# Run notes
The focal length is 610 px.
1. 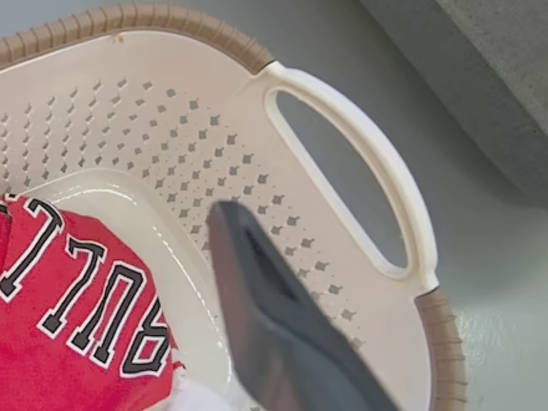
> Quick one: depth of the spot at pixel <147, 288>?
332mm.
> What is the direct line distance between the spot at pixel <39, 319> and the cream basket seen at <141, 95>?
122mm.
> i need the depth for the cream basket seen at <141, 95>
293mm.
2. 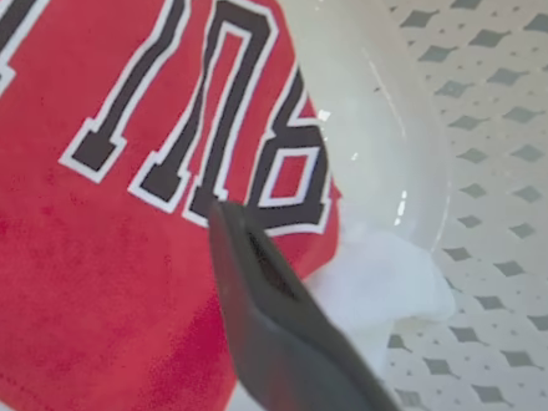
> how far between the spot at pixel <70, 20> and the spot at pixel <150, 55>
19mm.
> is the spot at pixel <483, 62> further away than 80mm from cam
Yes.
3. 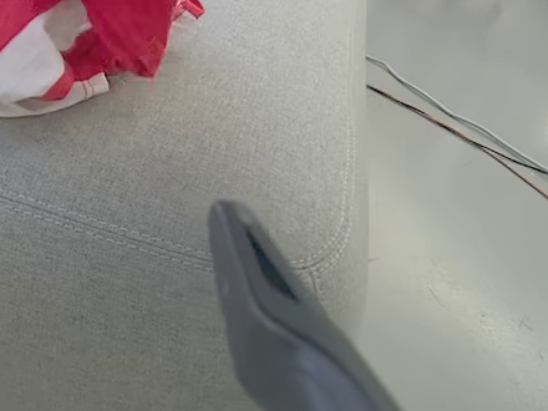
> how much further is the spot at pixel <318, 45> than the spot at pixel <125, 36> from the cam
219mm.
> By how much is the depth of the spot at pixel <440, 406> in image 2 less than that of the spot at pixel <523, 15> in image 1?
181mm.
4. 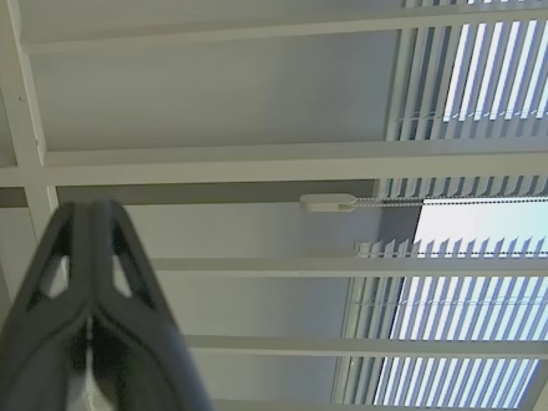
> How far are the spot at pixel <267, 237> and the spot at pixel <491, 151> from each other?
422mm.
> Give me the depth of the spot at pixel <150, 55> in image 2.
128mm.
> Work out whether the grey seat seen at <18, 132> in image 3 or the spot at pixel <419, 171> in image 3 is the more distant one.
The spot at pixel <419, 171> in image 3.
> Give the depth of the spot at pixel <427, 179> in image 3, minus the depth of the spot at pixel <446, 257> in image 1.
685mm.
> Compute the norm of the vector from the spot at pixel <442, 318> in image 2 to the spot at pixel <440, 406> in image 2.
25mm.
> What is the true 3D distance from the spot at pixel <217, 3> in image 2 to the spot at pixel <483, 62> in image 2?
74mm.
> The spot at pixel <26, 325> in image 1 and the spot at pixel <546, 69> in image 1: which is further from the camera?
The spot at pixel <546, 69> in image 1.
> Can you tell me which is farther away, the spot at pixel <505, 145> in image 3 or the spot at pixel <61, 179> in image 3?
The spot at pixel <505, 145> in image 3.
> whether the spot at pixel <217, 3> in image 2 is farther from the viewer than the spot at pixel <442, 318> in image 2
No.
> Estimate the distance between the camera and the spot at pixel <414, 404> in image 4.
1370mm.
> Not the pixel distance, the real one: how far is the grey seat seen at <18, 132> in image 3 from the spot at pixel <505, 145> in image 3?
1145mm.
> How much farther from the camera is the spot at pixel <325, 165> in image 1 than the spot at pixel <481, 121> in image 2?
260mm.
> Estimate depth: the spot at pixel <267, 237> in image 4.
1190mm.
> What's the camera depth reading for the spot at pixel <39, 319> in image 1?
285mm.
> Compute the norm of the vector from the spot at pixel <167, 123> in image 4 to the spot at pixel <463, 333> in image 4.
652mm.
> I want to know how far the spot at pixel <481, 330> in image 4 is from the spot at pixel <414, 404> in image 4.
225mm.
